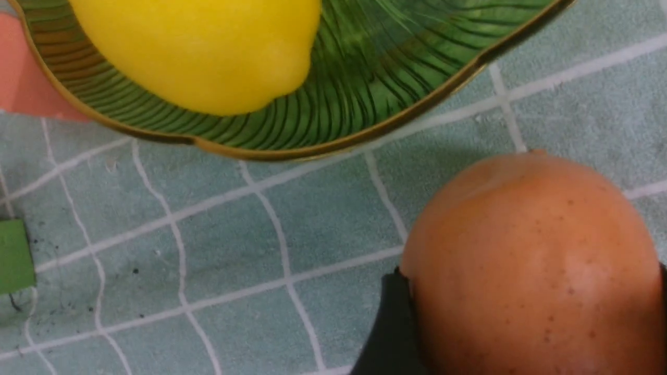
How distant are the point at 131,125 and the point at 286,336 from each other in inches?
3.79

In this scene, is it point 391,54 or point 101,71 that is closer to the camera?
point 391,54

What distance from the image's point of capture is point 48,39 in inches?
7.07

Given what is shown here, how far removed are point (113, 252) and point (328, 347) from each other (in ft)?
0.349

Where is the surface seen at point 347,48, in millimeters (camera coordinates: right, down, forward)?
(1, -46, 148)

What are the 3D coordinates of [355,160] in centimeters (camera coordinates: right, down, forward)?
(0.4, -1.3, 16.9)

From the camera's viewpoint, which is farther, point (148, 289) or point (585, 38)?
point (148, 289)

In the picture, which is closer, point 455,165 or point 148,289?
point 455,165

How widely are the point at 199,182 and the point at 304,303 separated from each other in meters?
0.065

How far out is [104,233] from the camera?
21.2 cm

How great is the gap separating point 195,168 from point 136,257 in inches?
2.00

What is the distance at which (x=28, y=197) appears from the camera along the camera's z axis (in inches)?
8.86

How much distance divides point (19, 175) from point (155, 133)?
119 mm

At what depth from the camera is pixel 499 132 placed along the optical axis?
15.0 centimetres

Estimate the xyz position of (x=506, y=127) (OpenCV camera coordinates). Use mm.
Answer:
(52, -22, 150)

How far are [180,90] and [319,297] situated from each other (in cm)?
8.9

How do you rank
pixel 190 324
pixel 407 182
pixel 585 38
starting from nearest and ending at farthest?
pixel 585 38 < pixel 407 182 < pixel 190 324

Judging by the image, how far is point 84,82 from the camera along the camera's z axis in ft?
0.565

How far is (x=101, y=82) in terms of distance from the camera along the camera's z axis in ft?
0.566

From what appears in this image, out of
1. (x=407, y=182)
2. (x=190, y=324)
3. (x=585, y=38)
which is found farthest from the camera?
(x=190, y=324)

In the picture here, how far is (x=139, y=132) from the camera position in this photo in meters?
0.155

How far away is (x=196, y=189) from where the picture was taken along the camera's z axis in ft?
0.631

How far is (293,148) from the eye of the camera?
0.137 m
